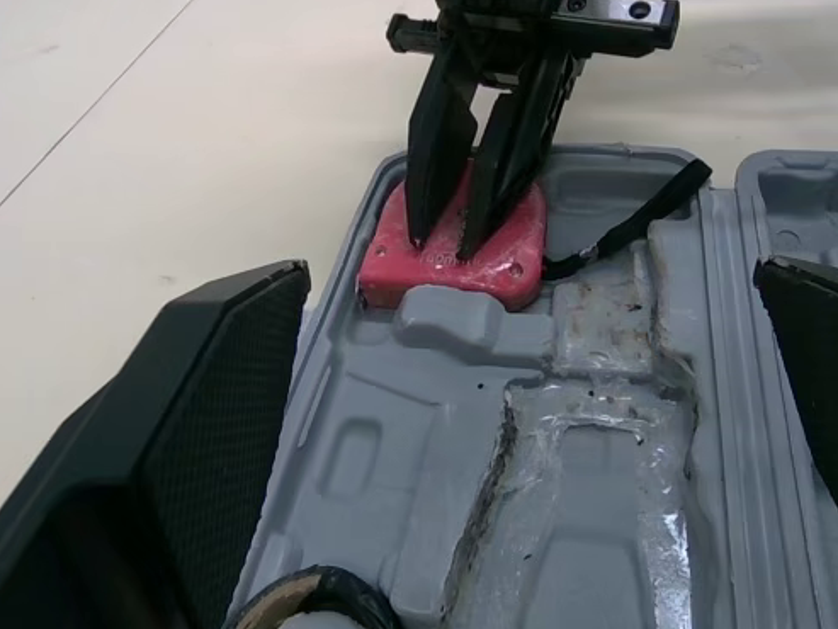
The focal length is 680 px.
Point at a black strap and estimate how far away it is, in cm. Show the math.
Pixel: (682, 187)
Opposite edges: (548, 279), (710, 170)
Span in the image = √((710 - 548)² + (279 - 170)²) = 195 px
Physical span ≈ 6.5 cm
Distance = focal length · physical span / span in the image = 680 · 6.5 / 195 = 22.7 cm
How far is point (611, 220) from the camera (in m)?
0.236
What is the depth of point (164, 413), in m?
0.060
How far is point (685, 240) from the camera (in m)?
0.215
